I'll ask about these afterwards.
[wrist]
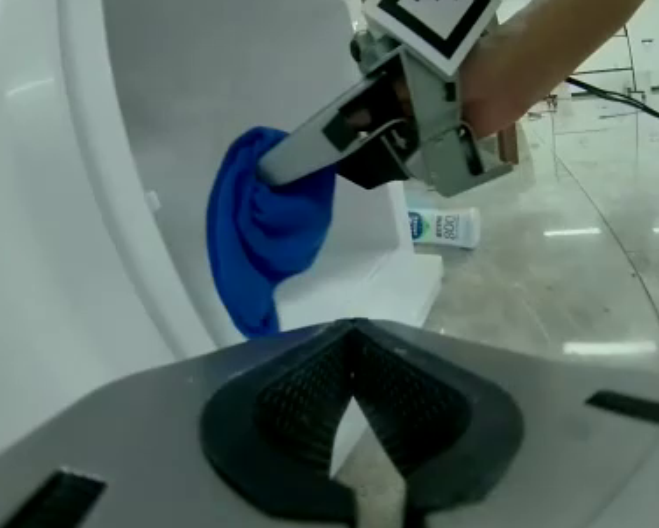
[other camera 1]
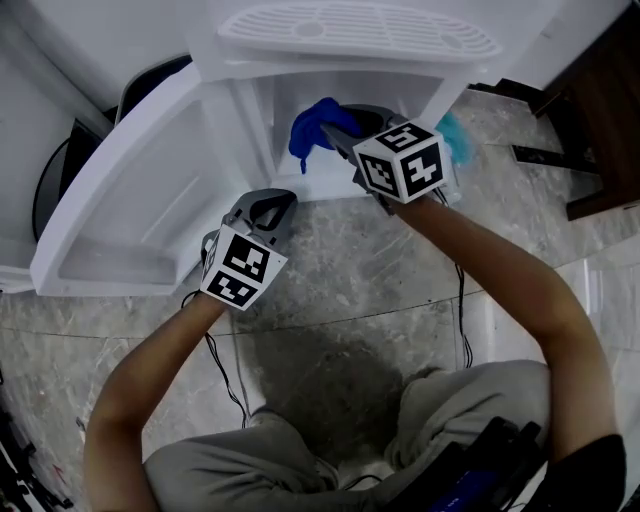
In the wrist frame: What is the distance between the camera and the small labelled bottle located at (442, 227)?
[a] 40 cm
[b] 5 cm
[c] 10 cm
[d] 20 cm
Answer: [a] 40 cm
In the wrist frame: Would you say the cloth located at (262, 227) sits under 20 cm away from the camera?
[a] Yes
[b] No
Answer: [a] Yes
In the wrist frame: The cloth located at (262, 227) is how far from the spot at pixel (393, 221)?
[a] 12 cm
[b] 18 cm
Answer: [b] 18 cm
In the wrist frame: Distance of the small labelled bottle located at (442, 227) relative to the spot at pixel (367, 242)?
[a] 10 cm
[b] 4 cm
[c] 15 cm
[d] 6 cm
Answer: [c] 15 cm
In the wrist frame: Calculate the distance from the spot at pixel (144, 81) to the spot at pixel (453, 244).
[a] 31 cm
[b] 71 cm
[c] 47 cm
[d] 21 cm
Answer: [c] 47 cm
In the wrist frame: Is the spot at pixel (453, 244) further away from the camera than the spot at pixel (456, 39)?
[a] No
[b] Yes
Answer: [b] Yes
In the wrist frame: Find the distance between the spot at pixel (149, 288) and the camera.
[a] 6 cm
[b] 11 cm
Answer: [b] 11 cm
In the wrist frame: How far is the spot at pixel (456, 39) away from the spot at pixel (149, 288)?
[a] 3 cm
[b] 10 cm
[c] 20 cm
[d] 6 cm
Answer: [c] 20 cm
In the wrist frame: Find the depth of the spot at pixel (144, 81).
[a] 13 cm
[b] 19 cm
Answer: [b] 19 cm
